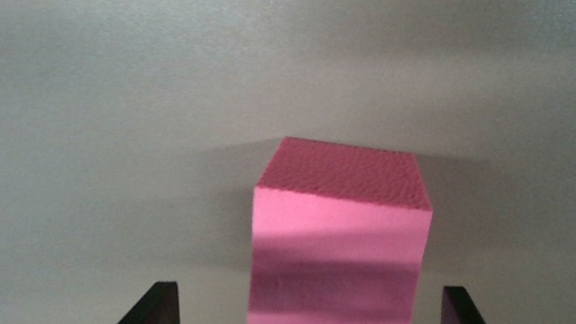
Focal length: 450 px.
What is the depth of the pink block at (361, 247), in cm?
15.3
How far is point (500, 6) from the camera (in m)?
0.182
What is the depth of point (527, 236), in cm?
21.1
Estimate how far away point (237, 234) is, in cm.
22.0
